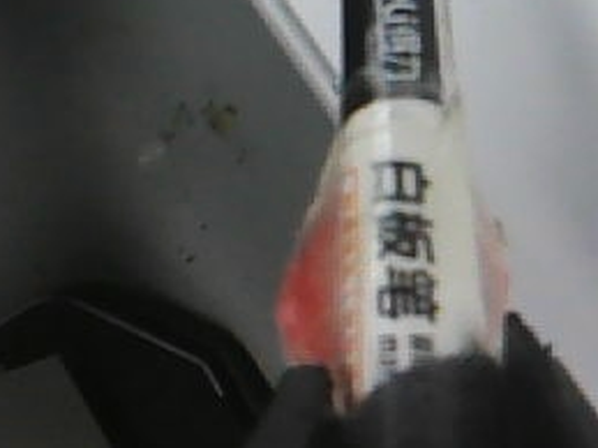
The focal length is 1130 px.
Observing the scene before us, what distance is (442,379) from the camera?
0.104 metres

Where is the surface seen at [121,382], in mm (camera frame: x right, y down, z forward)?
(-146, 130, 975)

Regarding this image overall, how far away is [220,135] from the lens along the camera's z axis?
1.126m

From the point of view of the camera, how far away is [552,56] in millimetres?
302

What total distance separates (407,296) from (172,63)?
105.3 cm

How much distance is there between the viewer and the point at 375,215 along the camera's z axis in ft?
0.406

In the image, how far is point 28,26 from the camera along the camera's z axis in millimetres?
1184

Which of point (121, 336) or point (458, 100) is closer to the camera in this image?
point (458, 100)

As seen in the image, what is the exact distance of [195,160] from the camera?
3.698 ft

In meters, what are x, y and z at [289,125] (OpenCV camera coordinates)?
(-0.009, -0.096, 1.116)

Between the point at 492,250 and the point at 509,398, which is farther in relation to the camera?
the point at 492,250

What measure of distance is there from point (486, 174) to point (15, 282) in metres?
0.861

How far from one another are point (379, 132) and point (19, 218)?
3.479ft

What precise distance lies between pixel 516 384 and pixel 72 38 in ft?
3.654

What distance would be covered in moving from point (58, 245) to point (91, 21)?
229 mm

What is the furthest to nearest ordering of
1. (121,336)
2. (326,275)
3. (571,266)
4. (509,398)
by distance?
(121,336) > (571,266) > (326,275) > (509,398)

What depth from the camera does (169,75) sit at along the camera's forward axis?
1.147m

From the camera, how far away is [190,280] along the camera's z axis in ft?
3.634

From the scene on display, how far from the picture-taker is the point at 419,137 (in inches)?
5.14

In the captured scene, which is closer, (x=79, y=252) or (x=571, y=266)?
(x=571, y=266)

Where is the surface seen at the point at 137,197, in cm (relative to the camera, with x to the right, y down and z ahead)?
(-15.7, -2.7, 113.3)

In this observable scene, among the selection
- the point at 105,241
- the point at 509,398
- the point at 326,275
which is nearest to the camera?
the point at 509,398

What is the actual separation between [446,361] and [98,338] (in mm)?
894
